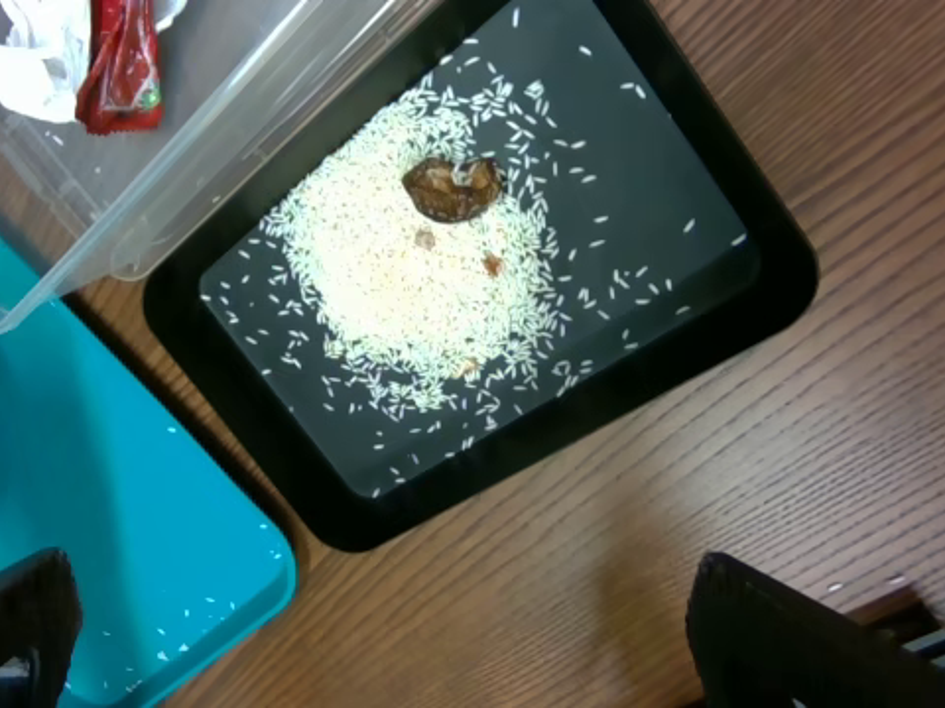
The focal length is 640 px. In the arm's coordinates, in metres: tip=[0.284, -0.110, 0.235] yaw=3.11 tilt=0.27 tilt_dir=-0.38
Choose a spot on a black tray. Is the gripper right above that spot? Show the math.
Black tray: pixel (335, 459)
Where the gripper would land: (506, 266)
Error right in the picture: about -0.092 m
Error up in the picture: about -0.121 m
Picture right, in the arm's axes = (cos(yaw), sin(yaw)) = (cos(3.11), sin(3.11)) = (-1.000, 0.032)
Picture up, in the arm's axes = (-sin(yaw), cos(yaw)) = (-0.032, -1.000)
Move = error right * picture right + error up * picture up = -0.092 * (-1.000, 0.032) + (-0.121) * (-0.032, -1.000) = (0.096, 0.118) m
Goal = tip + move = (0.284, -0.110) + (0.096, 0.118) = (0.380, 0.008) m
Distance to move = sqrt(0.096^2 + 0.118^2) = 0.152 m
Lined up (within 0.02 m)? 0.152 >= 0.02, so no
